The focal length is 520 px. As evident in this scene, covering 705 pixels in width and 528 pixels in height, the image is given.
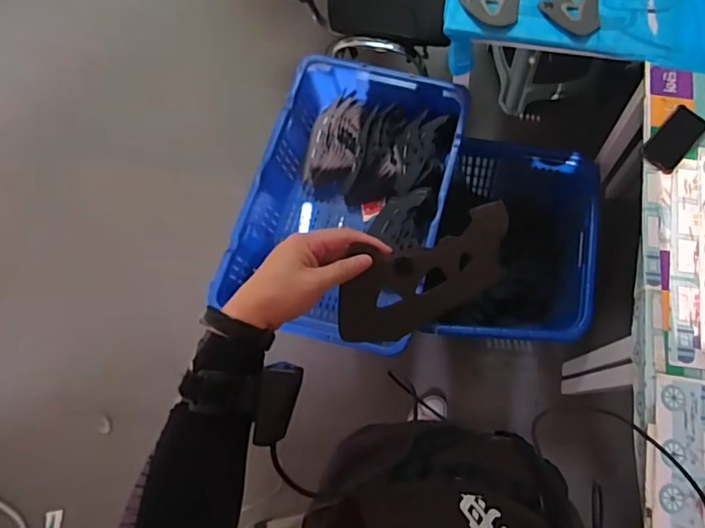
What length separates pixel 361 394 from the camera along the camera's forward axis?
67.19 inches

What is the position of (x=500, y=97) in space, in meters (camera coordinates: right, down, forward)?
(0.549, -0.613, 1.807)

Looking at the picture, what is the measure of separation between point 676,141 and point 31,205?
6.125ft

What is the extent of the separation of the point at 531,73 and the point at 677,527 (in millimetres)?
1374

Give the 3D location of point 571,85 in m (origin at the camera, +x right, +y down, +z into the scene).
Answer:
(0.783, -0.641, 1.712)

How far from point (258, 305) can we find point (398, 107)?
92.4 cm

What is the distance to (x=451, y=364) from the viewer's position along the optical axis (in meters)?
1.62

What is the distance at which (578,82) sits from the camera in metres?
1.69

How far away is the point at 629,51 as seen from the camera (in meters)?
0.97

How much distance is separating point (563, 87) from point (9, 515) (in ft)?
7.04

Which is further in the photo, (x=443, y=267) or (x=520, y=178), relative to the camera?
(x=520, y=178)

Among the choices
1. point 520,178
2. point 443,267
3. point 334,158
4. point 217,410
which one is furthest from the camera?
point 520,178

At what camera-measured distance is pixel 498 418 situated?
1564 millimetres

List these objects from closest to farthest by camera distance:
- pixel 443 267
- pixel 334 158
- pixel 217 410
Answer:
pixel 217 410, pixel 443 267, pixel 334 158

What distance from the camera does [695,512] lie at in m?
0.73

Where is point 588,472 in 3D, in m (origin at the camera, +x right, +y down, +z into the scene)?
(0.691, 0.609, 1.440)

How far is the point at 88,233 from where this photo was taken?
1.85 metres

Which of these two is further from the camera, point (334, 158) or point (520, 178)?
point (520, 178)

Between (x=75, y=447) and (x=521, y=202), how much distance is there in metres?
1.51

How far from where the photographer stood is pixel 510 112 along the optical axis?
1824 mm

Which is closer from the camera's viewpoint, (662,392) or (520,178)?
(662,392)

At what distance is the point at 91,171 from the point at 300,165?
0.82 metres

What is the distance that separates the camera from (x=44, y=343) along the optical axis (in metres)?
1.83
